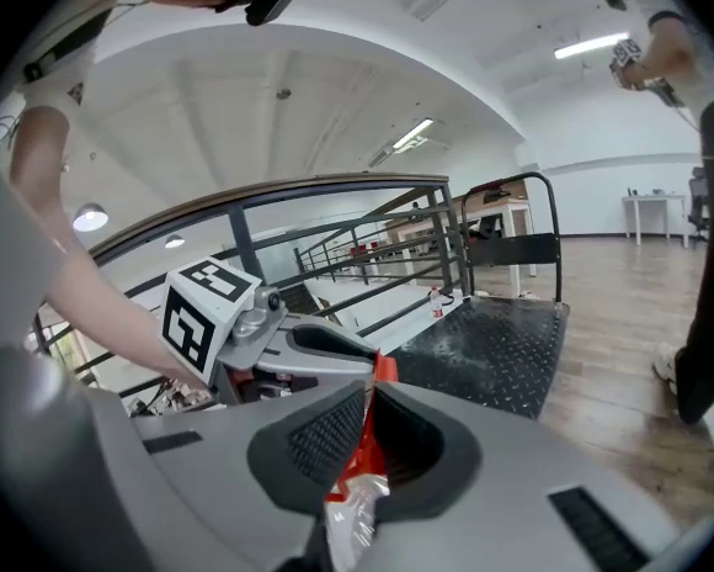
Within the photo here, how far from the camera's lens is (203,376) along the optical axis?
0.413 feet

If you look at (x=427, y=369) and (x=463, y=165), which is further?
(x=463, y=165)

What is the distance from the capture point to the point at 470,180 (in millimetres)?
3922

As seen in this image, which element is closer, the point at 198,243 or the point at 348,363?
the point at 348,363

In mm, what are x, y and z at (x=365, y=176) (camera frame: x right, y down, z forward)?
(35, -543, 857)

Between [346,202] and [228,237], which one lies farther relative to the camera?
[346,202]

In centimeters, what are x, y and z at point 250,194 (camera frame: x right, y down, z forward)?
(-41.8, -35.8, 64.2)

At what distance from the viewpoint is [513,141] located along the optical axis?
2645mm

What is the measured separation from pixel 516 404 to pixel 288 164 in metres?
6.157

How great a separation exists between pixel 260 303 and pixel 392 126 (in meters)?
5.218

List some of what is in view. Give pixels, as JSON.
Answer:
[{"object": "plastic wrapper", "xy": [346, 522]}]

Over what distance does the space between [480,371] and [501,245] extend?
2.234 feet

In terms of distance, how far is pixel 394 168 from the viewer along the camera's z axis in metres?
5.677

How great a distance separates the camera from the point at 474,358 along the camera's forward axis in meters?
0.568

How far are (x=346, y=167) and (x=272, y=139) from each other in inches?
100.22

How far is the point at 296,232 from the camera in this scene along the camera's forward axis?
75.2 centimetres

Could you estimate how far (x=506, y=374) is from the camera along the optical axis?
1.439ft

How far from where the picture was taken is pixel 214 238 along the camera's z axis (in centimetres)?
524.4
